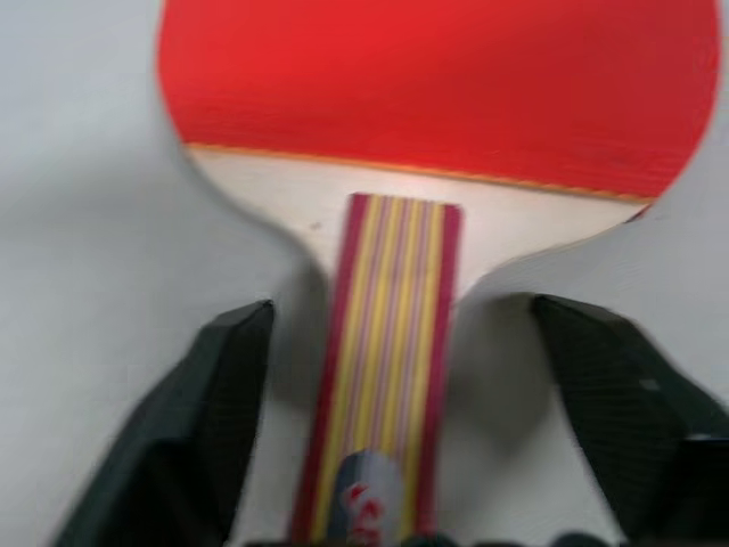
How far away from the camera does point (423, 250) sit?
9.6 centimetres

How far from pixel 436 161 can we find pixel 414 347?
0.148 feet

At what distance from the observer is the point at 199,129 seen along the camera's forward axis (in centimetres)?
10.8

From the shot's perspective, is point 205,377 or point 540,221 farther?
point 540,221

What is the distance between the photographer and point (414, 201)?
0.101 m

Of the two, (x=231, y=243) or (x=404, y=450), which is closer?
(x=404, y=450)

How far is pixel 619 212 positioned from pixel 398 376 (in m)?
0.064

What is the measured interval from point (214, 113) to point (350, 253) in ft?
0.163

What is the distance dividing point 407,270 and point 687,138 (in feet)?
0.245

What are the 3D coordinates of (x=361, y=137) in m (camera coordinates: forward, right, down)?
(0.108, 0.001, -0.033)

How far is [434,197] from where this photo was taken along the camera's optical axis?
0.102 meters

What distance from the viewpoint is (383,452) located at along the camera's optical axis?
0.078 meters

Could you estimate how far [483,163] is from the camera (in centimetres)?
10.4

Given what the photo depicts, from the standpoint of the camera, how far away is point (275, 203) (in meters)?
0.105

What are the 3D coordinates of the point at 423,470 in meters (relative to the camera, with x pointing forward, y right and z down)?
(0.080, 0.012, 0.035)

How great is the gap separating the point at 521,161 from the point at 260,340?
0.071 meters

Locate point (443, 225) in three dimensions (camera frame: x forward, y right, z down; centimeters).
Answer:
(9.8, 1.9, -1.1)

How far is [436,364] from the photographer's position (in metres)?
0.088

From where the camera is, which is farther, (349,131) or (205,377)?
(349,131)

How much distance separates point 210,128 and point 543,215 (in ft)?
0.267

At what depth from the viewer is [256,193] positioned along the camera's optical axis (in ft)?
0.348
